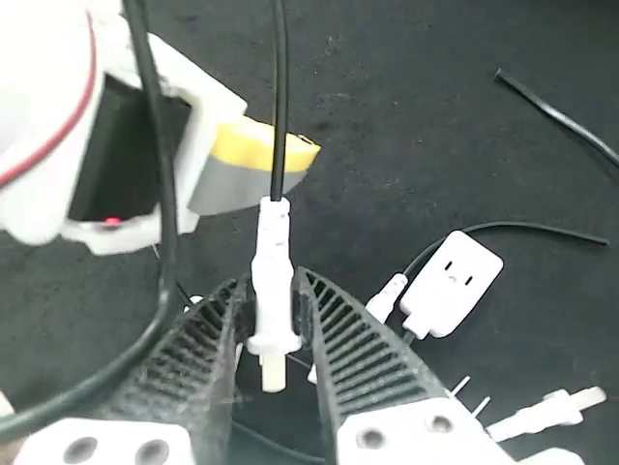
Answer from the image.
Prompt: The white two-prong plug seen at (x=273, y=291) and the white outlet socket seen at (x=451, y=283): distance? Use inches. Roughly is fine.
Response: 5 in

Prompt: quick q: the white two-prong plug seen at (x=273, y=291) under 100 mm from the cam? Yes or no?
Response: no

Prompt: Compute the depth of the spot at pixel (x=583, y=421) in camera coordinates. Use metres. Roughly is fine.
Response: 0.21 m

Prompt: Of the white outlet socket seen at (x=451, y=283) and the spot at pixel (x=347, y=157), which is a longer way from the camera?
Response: the spot at pixel (x=347, y=157)

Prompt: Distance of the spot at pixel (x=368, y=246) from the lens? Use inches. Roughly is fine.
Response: 10 in

